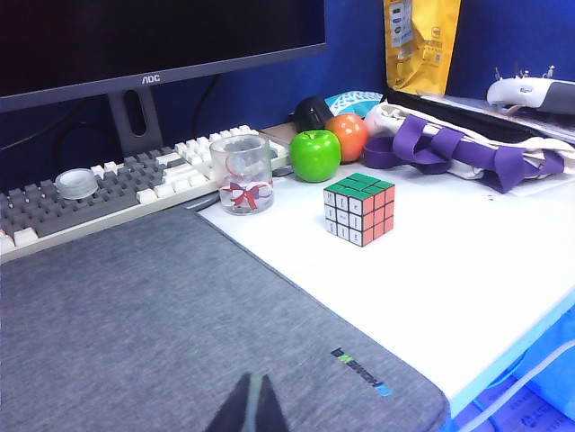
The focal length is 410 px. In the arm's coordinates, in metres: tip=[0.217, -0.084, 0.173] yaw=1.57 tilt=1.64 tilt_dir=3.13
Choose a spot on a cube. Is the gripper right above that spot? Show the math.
Cube: pixel (358, 202)
Going straight down, the gripper lands: below the image
Gap right in the image ≈ 0.059 m
Gap up in the image ≈ 0.326 m
Image right, in the arm's axes = (cos(yaw), sin(yaw)) = (cos(1.57), sin(1.57)) = (0.001, 1.000)
Image up, in the arm's axes = (-sin(yaw), cos(yaw)) = (-1.000, 0.001)
Move = gap right × image right + gap up × image up = 0.059 × (0.001, 1.000) + 0.326 × (-1.000, 0.001) = (-0.326, 0.059) m
New position = tip + move = (0.217, -0.084) + (-0.326, 0.059) = (-0.109, -0.025) m
Length of the move = √((-0.326)² + 0.059²) = 0.331 m
Lined up (within 0.02 m)? 0.331 ≥ 0.02, so no
